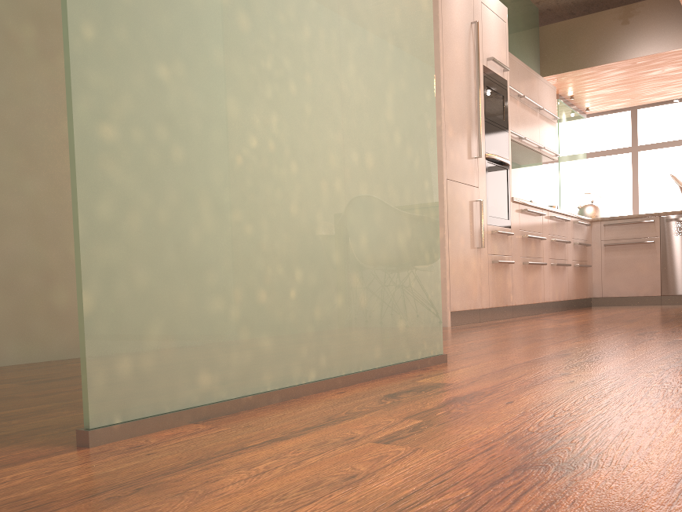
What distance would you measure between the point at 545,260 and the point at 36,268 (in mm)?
4291

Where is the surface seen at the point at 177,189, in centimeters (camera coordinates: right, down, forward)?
(-30, -12, 127)

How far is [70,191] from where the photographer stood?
2901 millimetres

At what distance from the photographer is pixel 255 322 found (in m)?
1.43

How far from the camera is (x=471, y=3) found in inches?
187

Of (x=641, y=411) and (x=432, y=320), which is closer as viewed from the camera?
(x=641, y=411)

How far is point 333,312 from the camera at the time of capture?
1666 millimetres

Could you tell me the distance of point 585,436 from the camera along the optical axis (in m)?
1.03

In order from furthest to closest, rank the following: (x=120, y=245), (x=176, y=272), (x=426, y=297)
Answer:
(x=426, y=297) → (x=176, y=272) → (x=120, y=245)

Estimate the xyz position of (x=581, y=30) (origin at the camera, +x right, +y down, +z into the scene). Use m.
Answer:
(2.66, -2.48, 8.03)

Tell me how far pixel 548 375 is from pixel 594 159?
1127 cm

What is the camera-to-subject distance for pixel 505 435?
3.46 feet

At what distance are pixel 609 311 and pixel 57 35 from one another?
15.2ft

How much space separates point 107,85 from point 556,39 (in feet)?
25.8

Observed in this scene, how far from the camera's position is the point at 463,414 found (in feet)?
4.09

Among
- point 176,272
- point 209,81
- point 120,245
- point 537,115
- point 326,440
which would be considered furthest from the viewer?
point 537,115

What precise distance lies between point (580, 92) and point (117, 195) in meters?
8.68

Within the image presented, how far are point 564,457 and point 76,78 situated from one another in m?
0.92

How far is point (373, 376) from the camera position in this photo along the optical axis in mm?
1786

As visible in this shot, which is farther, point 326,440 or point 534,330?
point 534,330

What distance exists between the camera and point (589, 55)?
7.97 meters

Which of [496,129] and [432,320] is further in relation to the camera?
[496,129]

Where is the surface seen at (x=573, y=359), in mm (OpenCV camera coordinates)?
(716, 319, 2128)
